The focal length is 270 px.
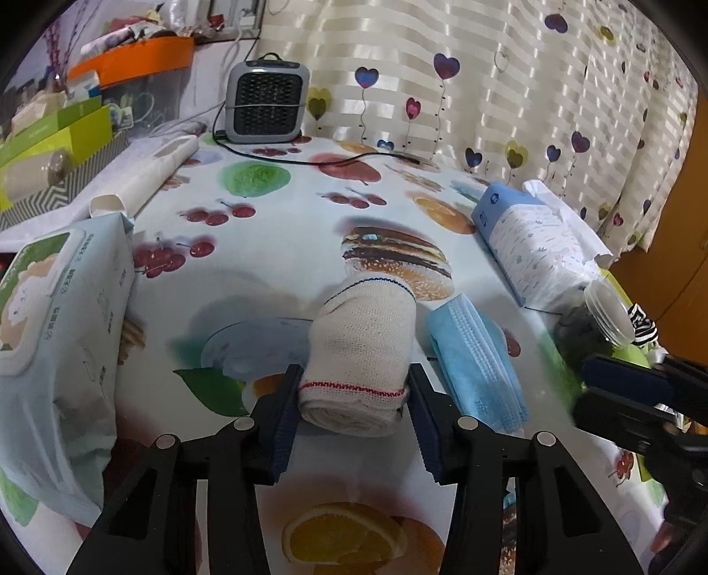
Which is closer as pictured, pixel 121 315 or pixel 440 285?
pixel 121 315

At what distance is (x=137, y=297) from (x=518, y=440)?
21.4cm

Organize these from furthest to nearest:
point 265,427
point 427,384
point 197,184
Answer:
point 197,184
point 427,384
point 265,427

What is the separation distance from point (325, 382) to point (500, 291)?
0.196 m

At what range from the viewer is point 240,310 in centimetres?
15.4

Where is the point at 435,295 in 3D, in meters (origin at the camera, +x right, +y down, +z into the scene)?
(0.062, -0.004, 0.199)

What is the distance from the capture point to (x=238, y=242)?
0.629 ft

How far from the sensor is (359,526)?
0.091 m

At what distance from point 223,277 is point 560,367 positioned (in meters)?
0.273

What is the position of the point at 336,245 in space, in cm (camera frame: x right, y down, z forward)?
(-1.3, -4.3, 21.1)

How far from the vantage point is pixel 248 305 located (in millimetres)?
157

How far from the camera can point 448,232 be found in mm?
269

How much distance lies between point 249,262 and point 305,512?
0.515 feet

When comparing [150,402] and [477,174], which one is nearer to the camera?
[150,402]

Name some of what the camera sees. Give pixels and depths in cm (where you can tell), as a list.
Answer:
- rolled cream cloth [365, 354]: 10.2 cm
- clear jar [598, 319]
- grey heater [266, 102]: 29.6 cm
- folded blue face mask [478, 363]: 13.2 cm
- tissue pack [536, 248]: 19.3 cm
- paper roll [146, 177]: 18.8 cm

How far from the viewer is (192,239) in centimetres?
18.4

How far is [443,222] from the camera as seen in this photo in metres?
0.283

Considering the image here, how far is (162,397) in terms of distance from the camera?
10.8 cm
